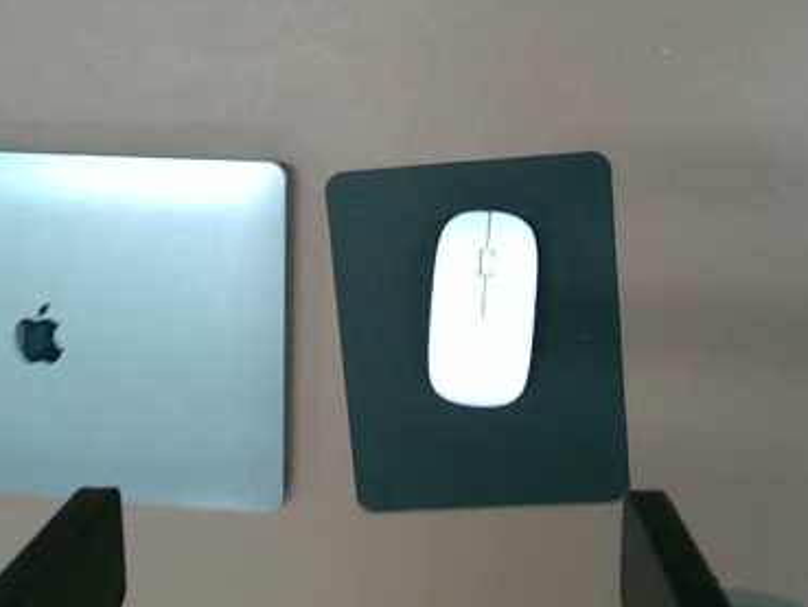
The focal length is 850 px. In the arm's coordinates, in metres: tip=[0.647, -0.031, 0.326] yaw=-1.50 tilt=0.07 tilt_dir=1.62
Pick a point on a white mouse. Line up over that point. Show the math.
White mouse: at (489, 257)
Spot straight below the gripper: (448, 273)
Offset right in the picture ≈ 0.023 m
Offset up in the picture ≈ 0.009 m
Picture right, in the arm's axes = (cos(yaw), sin(yaw)) = (cos(-1.50), sin(-1.50)) = (0.071, -0.997)
Picture up, in the arm's axes = (-sin(yaw), cos(yaw)) = (0.997, 0.071)
Move = offset right × picture right + offset up × picture up = 0.023 × (0.071, -0.997) + 0.009 × (0.997, 0.071) = (0.011, -0.022) m
Target = tip + move = (0.647, -0.031) + (0.011, -0.022) = (0.658, -0.053) m
Distance to move = √(0.011² + (-0.022)²) = 0.025 m
Lined up already (within 0.02 m)? 0.025 ≥ 0.02, so no
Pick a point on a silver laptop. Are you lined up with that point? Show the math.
Silver laptop: at (31, 323)
Spot straight below the gripper: (448, 273)
Offset right in the picture ≈ -0.252 m
Offset up in the picture ≈ -0.028 m
Picture right, in the arm's axes = (cos(yaw), sin(yaw)) = (cos(-1.50), sin(-1.50)) = (0.071, -0.997)
Picture up, in the arm's axes = (-sin(yaw), cos(yaw)) = (0.997, 0.071)
Move = offset right × picture right + offset up × picture up = -0.252 × (0.071, -0.997) + (-0.028) × (0.997, 0.071) = (-0.046, 0.249) m
Target = tip + move = (0.647, -0.031) + (-0.046, 0.249) = (0.601, 0.218) m
Distance to move = √((-0.046)² + 0.249²) = 0.253 m
Lined up (within 0.02 m)? 0.253 ≥ 0.02, so no
